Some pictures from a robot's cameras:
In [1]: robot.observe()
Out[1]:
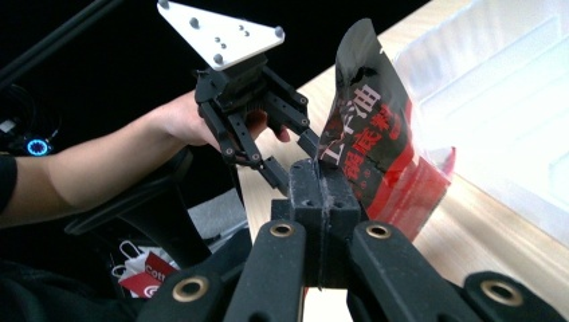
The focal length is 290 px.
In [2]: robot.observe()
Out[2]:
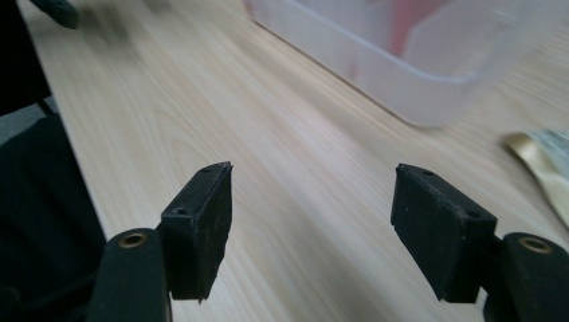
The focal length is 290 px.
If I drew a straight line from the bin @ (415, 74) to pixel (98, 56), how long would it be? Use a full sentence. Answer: The distance from the bin @ (415, 74) to pixel (98, 56) is 299 millimetres.
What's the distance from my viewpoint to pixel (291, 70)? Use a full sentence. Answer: The distance from the camera to pixel (291, 70) is 232 millimetres.
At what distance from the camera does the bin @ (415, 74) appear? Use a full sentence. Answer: By my estimate, the bin @ (415, 74) is 146 millimetres from the camera.
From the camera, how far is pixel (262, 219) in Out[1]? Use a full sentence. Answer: By my estimate, pixel (262, 219) in Out[1] is 321 millimetres from the camera.
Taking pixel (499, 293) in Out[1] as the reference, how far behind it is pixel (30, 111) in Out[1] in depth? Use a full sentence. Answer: The camera's distance to pixel (30, 111) in Out[1] is greater than its distance to pixel (499, 293) in Out[1] by 964 millimetres.
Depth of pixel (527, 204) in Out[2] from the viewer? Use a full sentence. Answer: The distance from the camera to pixel (527, 204) in Out[2] comes out to 151 millimetres.
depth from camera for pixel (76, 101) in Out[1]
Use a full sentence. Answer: In camera coordinates, pixel (76, 101) in Out[1] has a depth of 1046 millimetres.
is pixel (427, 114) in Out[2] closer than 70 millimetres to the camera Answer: No
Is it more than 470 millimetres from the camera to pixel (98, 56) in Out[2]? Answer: No
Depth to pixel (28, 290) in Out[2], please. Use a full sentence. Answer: The estimated depth of pixel (28, 290) in Out[2] from the camera is 239 millimetres.
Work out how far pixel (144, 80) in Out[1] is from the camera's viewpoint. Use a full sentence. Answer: By my estimate, pixel (144, 80) in Out[1] is 1050 millimetres from the camera.
